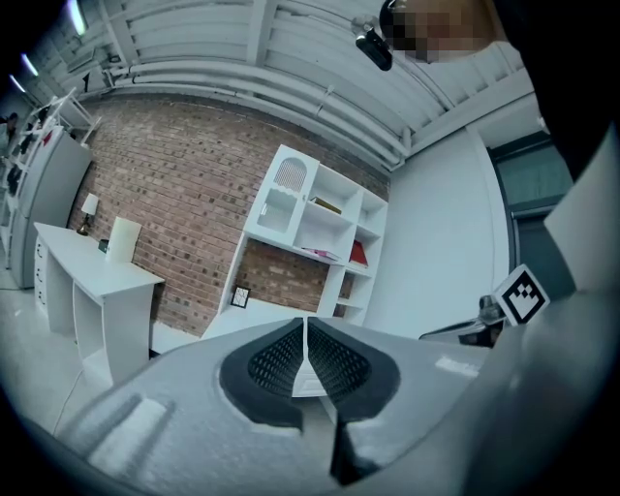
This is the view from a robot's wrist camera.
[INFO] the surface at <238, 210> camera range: 108.1 cm.
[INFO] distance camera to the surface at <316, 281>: 125.0 cm.
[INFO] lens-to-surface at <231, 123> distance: 107.9 cm.
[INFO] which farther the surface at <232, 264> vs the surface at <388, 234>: The surface at <388, 234>.
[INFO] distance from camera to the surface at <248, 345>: 6.2 cm.
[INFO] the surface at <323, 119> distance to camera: 118.5 cm.
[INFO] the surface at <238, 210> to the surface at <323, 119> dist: 119.6 cm.
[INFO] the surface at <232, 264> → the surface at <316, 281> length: 72.3 cm.
